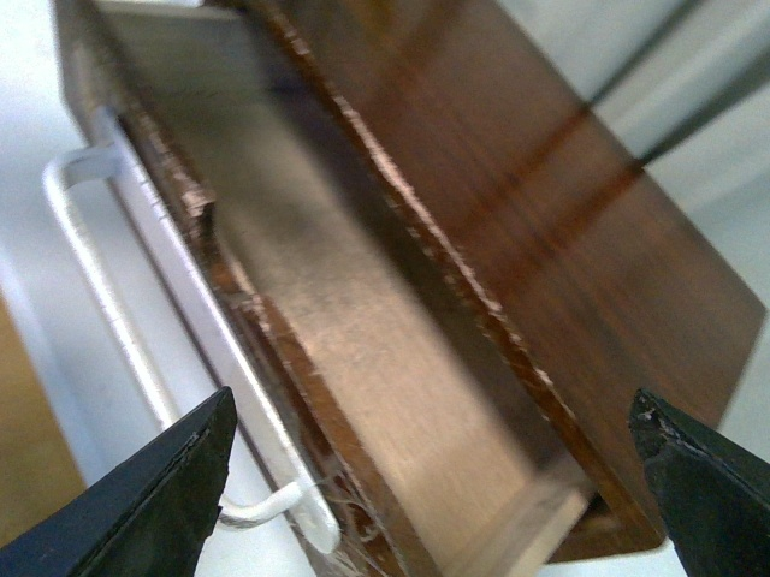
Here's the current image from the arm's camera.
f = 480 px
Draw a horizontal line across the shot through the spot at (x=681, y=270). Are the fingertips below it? Yes.
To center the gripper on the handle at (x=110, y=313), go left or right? My answer: left.
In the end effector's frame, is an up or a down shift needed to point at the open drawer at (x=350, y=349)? To aim directly at the open drawer at (x=350, y=349), the end effector must shift, in its own frame, down.
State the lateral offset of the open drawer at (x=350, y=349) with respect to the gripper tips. Roughly 2.7 centimeters to the left for the open drawer at (x=350, y=349).
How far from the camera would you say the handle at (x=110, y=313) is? About 17.5 centimeters.
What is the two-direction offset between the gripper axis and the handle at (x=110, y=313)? The sideways and vertical offset from the gripper's axis to the handle at (x=110, y=313) is 11.0 centimeters to the left and 2.4 centimeters down.
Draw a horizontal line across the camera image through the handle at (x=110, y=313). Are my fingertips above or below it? The fingertips appear below the handle at (x=110, y=313) in the camera image.
